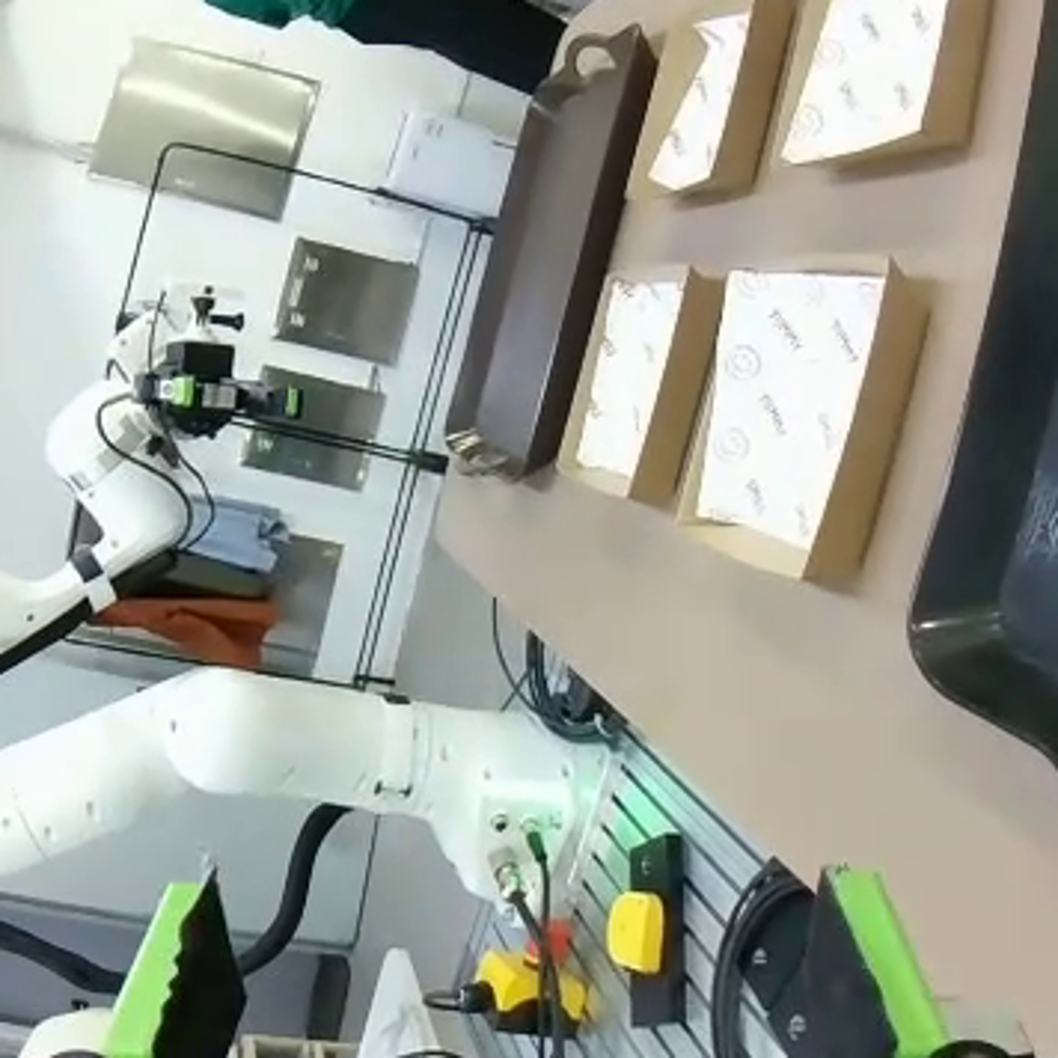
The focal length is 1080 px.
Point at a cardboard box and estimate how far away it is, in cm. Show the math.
Position in the image: (655, 334)
Endpoints: (611, 491), (674, 268)
Span in the image = √((674 - 611)² + (491 - 268)²) = 232 px
Actual span ≈ 14.8 cm
Depth = focal length · actual span / span in the image = 1080 · 14.8 / 232 = 68.9 cm
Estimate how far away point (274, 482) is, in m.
4.374
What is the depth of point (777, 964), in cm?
65.8
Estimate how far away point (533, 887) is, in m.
0.977
